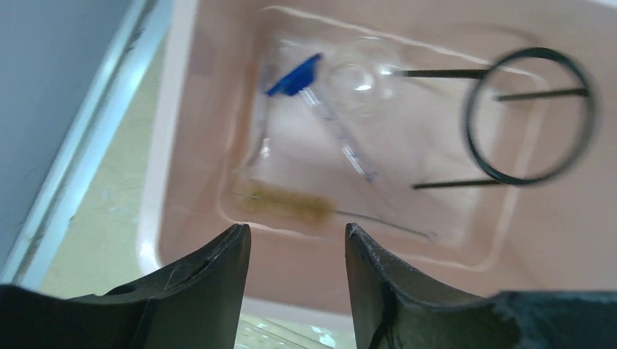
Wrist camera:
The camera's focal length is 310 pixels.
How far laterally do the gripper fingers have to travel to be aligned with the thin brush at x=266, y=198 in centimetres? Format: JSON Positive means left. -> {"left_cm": 3.7}
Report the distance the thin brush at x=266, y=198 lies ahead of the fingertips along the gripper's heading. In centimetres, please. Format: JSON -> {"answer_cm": 10.9}
